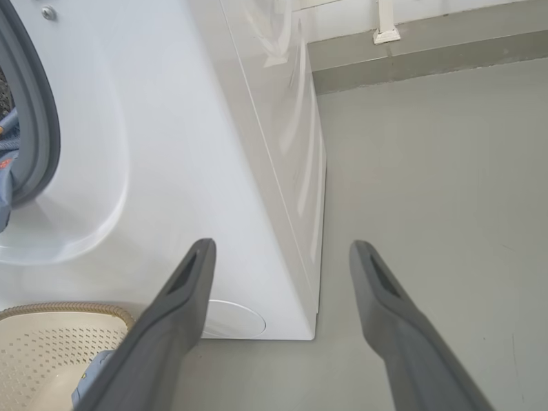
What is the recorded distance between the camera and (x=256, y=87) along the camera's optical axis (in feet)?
0.860

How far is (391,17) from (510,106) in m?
0.372

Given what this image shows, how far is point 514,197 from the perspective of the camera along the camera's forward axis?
0.526 m

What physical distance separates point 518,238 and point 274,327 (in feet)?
1.208

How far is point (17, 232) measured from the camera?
37.8 cm

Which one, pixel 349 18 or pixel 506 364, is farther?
pixel 349 18

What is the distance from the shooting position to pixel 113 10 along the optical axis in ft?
0.582

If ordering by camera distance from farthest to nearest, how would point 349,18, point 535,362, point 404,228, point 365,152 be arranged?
point 349,18 → point 365,152 → point 404,228 → point 535,362

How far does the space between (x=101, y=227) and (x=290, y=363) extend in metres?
0.293

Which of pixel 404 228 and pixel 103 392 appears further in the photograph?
pixel 404 228

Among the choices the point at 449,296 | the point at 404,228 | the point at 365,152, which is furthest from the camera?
the point at 365,152

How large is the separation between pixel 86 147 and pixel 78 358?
0.403m

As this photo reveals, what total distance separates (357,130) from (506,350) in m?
0.505

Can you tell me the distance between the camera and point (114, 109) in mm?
230

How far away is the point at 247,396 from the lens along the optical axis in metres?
0.436

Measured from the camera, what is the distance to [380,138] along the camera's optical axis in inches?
28.21

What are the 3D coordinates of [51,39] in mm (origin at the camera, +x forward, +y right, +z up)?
(212, -147, 109)

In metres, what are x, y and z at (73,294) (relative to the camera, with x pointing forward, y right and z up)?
(0.433, -0.259, -0.115)

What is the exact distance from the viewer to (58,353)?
20.26 inches

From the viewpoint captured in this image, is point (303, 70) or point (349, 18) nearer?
point (303, 70)

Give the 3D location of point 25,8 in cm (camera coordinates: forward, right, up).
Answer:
(19.9, -15.6, 12.4)

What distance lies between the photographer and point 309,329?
16.44 inches

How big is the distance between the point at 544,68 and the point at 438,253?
0.577m
